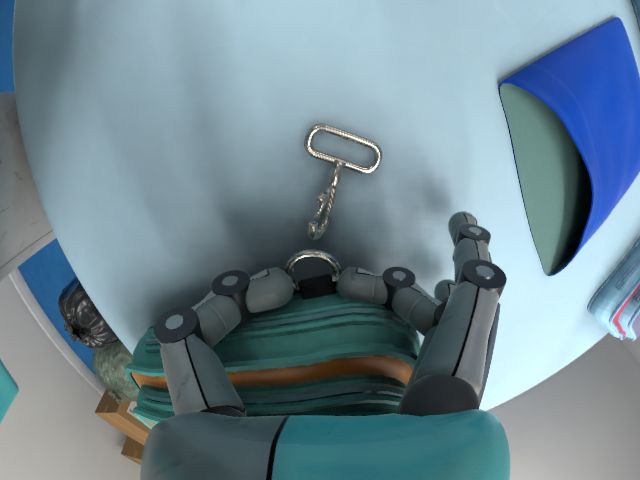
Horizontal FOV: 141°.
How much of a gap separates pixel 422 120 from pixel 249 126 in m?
0.08

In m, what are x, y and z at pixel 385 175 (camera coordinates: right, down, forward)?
(0.030, -0.029, 0.114)

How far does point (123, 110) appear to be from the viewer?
0.09 m

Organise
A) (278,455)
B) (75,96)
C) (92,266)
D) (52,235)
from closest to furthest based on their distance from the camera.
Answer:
(278,455), (75,96), (92,266), (52,235)

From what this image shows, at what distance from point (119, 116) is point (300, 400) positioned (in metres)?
0.15

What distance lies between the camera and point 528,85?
0.08 m

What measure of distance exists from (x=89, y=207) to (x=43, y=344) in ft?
7.30

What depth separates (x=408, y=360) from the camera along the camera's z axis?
9.0 centimetres

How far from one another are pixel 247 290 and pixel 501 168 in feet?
0.46

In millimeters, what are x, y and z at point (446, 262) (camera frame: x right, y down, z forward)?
(72, 13, 137)

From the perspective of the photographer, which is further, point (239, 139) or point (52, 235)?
point (52, 235)

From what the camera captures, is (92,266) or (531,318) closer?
(92,266)

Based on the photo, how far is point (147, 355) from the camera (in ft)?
0.36

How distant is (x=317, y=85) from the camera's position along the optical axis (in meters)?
0.10

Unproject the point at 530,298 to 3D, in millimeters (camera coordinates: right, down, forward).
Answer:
(170, 47, 159)

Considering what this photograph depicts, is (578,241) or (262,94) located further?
(578,241)

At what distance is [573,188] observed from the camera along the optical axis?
11.8 cm

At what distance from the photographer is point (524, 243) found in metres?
0.14

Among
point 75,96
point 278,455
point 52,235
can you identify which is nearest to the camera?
point 278,455

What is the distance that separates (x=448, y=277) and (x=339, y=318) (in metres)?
0.08

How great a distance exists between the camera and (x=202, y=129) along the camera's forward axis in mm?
100

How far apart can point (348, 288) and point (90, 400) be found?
2551mm

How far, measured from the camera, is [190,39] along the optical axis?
0.08 m
